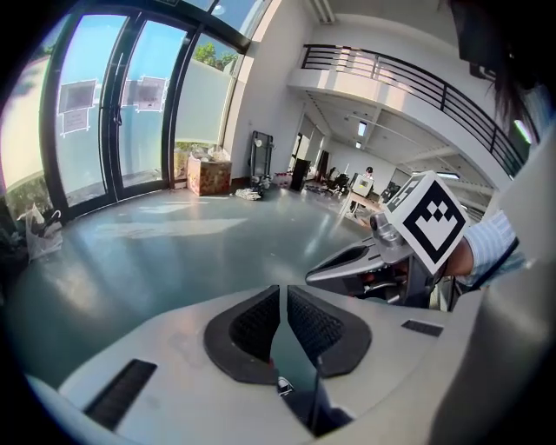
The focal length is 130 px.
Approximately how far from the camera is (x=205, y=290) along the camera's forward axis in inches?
28.58

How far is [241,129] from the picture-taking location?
1998mm

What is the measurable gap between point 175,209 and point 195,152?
1023 millimetres

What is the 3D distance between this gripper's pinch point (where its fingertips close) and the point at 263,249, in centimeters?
115.8

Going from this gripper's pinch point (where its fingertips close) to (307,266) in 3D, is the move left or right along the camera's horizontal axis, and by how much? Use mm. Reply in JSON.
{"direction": "right", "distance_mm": 223}

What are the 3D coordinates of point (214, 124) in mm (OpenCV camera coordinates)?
(-1158, -1647, 1797)

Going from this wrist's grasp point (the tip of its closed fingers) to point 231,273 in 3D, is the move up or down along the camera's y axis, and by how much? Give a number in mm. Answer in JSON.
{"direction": "down", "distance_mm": 331}

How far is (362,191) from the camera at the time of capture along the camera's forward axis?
2889mm

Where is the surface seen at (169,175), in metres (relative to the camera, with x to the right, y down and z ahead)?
(-1.669, -0.691, 1.550)

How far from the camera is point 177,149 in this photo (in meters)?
1.527

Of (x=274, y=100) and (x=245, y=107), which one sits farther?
(x=274, y=100)

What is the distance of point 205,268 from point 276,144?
315.9 cm

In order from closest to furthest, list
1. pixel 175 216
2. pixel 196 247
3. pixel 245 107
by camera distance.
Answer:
pixel 196 247 < pixel 175 216 < pixel 245 107

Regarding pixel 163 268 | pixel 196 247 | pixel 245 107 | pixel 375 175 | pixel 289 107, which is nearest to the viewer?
pixel 163 268

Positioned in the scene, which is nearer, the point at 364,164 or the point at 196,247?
the point at 196,247

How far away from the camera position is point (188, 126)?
147.1 cm

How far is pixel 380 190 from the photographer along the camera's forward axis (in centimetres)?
571.2

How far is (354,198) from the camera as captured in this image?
2675 millimetres

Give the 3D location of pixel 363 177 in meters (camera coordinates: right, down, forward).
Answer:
(1.959, -1.061, 2.814)

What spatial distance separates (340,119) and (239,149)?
393.1 cm

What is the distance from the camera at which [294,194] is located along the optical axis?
318.2cm

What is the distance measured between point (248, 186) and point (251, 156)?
1.995 ft

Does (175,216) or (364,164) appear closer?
(175,216)

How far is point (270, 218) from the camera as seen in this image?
1773 mm

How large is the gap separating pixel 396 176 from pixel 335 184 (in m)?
3.174

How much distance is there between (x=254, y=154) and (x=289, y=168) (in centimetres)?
224.3

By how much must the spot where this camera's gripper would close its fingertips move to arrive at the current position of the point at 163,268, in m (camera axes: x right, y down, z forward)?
(-0.856, 0.280, 0.617)
